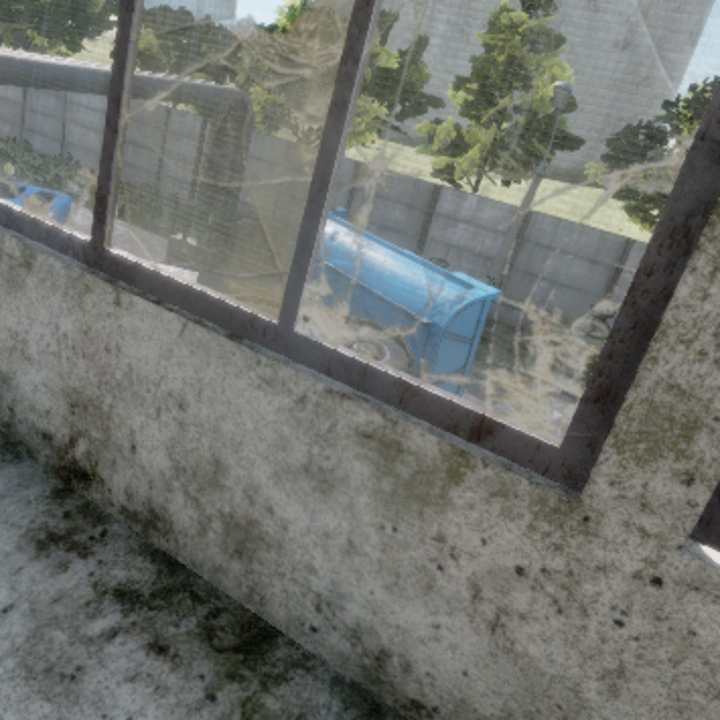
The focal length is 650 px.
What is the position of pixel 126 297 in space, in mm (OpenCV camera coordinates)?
(-721, -196, 1896)

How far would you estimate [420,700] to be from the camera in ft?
6.06

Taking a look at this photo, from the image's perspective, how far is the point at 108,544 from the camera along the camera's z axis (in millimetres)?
2057

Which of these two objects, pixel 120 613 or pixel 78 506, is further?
pixel 78 506

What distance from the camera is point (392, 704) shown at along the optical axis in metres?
1.89

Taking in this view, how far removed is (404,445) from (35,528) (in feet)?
4.10

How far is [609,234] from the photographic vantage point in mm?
20099

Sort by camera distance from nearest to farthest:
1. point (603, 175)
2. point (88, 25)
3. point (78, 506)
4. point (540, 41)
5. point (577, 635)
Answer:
point (577, 635) → point (78, 506) → point (540, 41) → point (603, 175) → point (88, 25)

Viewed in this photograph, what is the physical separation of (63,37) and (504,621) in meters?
38.4

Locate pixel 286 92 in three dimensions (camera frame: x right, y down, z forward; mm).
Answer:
(-2847, -10252, 23737)

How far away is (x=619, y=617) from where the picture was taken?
5.15 ft

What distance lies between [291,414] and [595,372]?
750mm

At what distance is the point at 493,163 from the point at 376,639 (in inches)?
1022

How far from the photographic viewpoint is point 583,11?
7710 centimetres

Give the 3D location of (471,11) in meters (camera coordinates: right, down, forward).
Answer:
(12.91, -41.92, 76.98)

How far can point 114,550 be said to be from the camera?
2043 mm

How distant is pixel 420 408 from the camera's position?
1643 mm

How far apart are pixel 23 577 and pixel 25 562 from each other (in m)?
0.06

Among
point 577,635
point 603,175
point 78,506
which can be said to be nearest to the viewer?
point 577,635

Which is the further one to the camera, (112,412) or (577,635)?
(112,412)

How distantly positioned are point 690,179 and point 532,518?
2.56ft

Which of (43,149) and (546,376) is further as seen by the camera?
(43,149)

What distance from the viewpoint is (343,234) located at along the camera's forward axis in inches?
644
